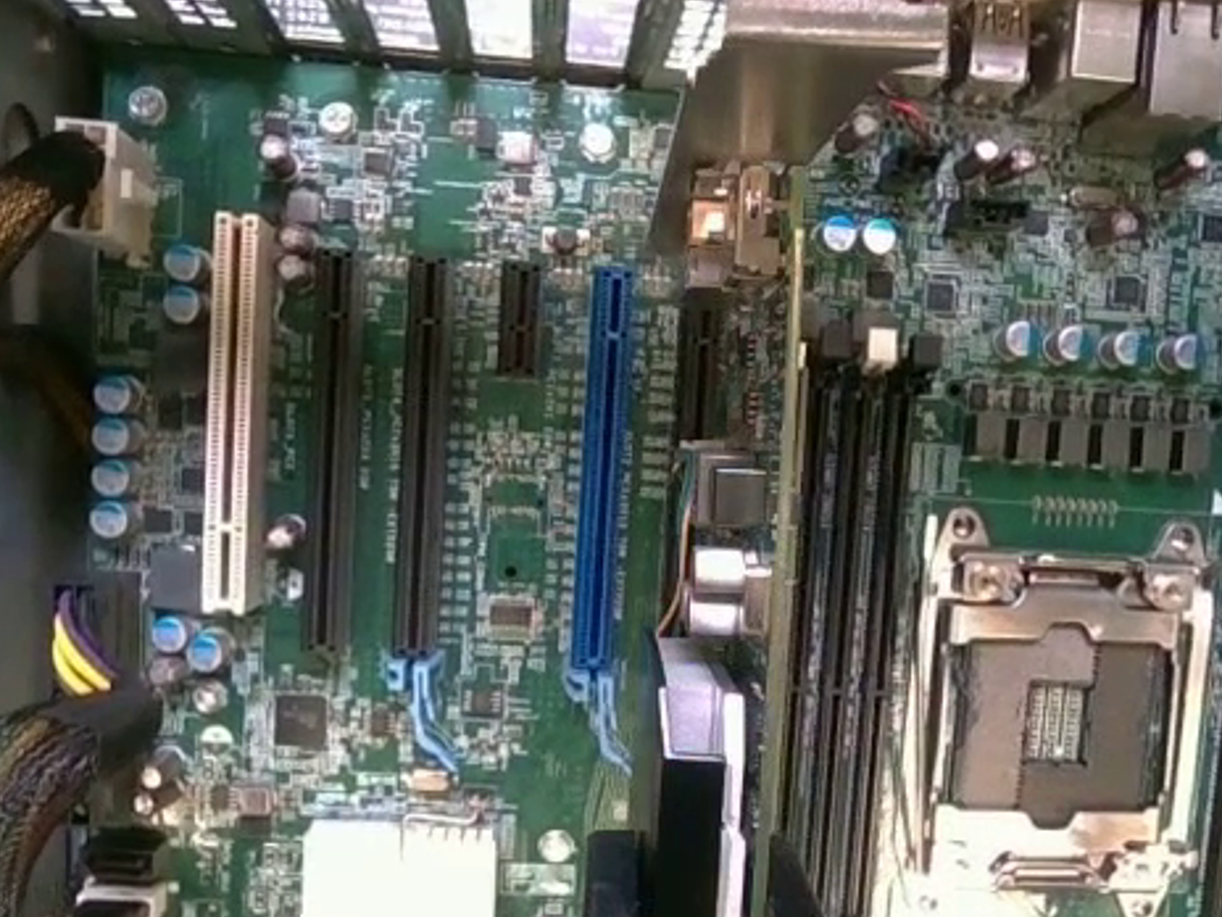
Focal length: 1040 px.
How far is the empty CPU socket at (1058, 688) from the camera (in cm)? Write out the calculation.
Actual span ≈ 8.2 cm
Endpoints: (1041, 888), (1070, 560)
Apparent span = √((1070 - 1041)² + (888 - 560)²) = 329 px
Distance = focal length · actual span / apparent span = 1040 · 8.2 / 329 = 25.9 cm
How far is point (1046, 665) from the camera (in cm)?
25.1
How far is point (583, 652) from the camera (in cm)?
24.1
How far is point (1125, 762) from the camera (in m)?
0.256
